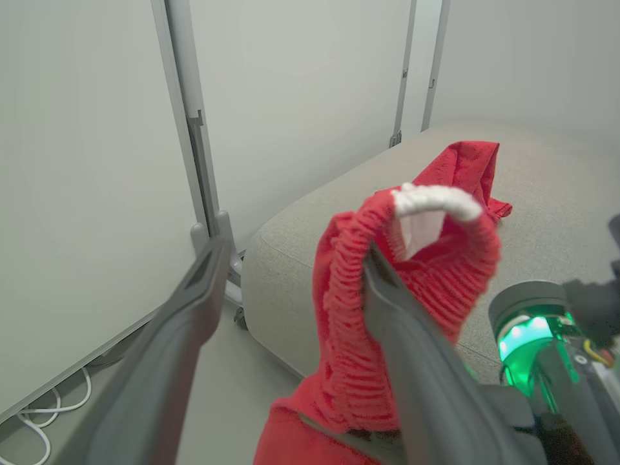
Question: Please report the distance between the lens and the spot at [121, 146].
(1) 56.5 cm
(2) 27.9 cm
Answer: 1

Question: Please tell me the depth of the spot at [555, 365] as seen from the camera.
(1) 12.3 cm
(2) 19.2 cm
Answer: 1

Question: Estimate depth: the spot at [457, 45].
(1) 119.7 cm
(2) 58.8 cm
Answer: 1

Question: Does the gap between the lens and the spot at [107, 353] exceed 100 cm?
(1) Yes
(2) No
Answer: 2

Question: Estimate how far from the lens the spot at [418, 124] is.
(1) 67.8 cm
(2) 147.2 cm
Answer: 2

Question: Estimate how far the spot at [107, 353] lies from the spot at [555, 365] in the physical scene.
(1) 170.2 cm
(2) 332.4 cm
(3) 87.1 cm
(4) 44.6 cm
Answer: 3

